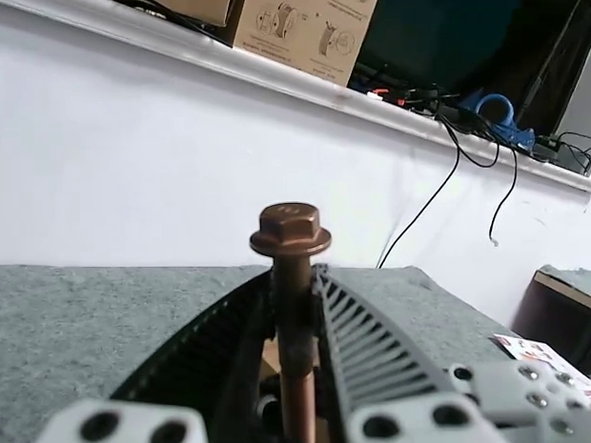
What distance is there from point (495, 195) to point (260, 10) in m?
0.613

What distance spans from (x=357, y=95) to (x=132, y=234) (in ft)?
1.108

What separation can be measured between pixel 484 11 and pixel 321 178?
18.13 inches

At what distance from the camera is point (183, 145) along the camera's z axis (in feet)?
1.560

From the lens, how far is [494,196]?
852mm

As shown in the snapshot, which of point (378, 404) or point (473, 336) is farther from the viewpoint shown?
point (473, 336)

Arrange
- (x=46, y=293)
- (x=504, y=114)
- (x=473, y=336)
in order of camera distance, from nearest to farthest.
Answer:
(x=46, y=293) < (x=473, y=336) < (x=504, y=114)

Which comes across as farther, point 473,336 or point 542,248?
point 542,248

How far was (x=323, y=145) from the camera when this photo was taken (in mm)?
587

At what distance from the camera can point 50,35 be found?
367 millimetres

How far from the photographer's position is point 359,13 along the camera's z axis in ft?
1.672

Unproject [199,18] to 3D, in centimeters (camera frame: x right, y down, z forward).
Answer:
(-9.3, -19.6, 41.8)

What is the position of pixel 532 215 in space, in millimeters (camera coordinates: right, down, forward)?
(521, -13, 955)

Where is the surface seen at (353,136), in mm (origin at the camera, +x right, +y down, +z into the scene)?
(82, -120, 609)

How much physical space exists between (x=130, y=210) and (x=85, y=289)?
120mm

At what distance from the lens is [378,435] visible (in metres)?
0.073

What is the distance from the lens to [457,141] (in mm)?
715

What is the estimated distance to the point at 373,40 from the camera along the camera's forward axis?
0.664 meters

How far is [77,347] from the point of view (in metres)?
0.309

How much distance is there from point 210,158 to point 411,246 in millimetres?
428

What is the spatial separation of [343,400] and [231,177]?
462 mm

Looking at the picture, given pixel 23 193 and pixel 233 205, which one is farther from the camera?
pixel 233 205

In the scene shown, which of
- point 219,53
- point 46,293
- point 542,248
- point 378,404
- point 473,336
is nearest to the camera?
point 378,404
